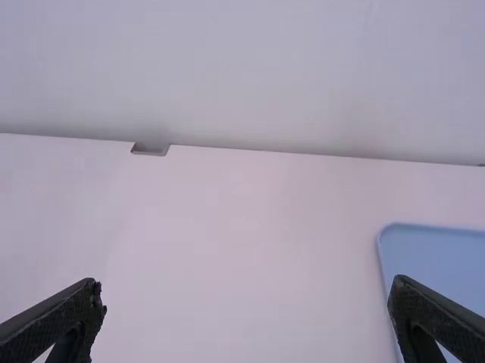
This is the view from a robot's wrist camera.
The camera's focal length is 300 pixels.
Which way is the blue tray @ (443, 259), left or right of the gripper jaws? right
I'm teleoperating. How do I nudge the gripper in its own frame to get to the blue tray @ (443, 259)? right 244 millimeters; down 167 millimeters; forward 217 millimeters
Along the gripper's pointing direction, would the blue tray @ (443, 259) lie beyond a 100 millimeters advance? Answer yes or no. yes
